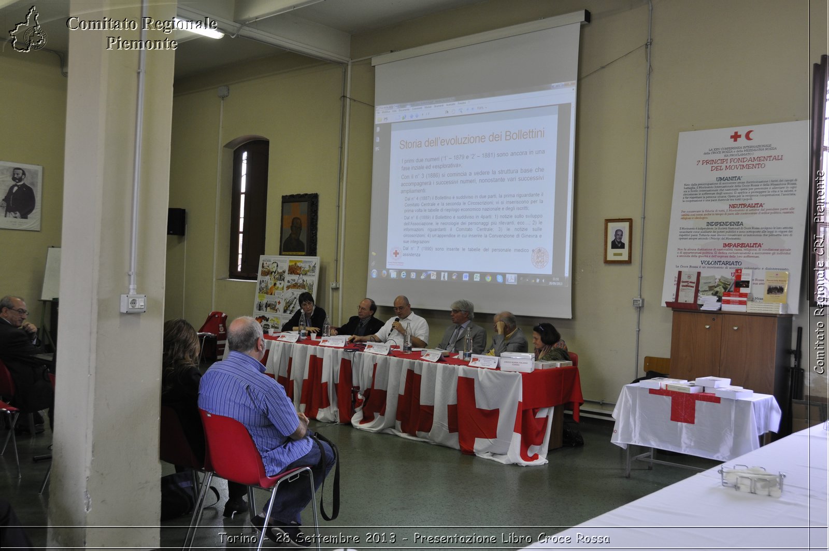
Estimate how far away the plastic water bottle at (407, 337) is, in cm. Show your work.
Endpoints: (408, 322), (408, 352)
Real size: about 25.3 cm
Size in pixels = 352 - 322 = 30 px
Focal length: about 680 px
Distance from the camera = focal length * real size / size in pixels = 680 * 25.3 / 30 = 573.5 cm
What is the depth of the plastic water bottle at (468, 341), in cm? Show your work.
Endpoints: (469, 326), (467, 359)
Real size: about 26.0 cm
Size in pixels = sqrt((469 - 467)^2 + (359 - 326)^2) = 33 px
Distance from the camera = focal length * real size / size in pixels = 680 * 26.0 / 33 = 535.8 cm
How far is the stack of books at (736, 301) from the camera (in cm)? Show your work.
Endpoints: (721, 302), (747, 302)
Real size: about 19.9 cm
Size in pixels = 747 - 721 = 26 px
Distance from the camera = focal length * real size / size in pixels = 680 * 19.9 / 26 = 520.5 cm
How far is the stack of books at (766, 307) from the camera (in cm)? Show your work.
Endpoints: (746, 306), (786, 308)
Real size: about 28.7 cm
Size in pixels = sqrt((786 - 746)^2 + (308 - 306)^2) = 40 px
Distance from the camera = focal length * real size / size in pixels = 680 * 28.7 / 40 = 487.9 cm
